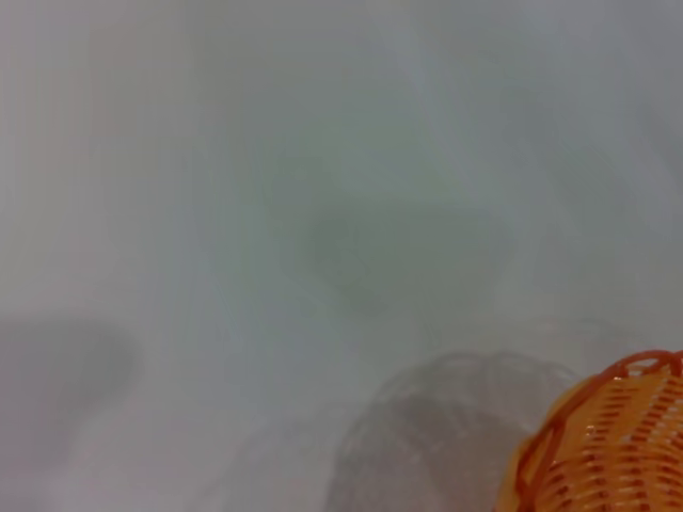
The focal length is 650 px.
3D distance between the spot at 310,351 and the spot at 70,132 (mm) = 115
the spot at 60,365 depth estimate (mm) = 199
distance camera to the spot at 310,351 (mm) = 234
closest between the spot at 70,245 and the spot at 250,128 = spot at 70,245
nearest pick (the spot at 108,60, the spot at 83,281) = spot at 83,281
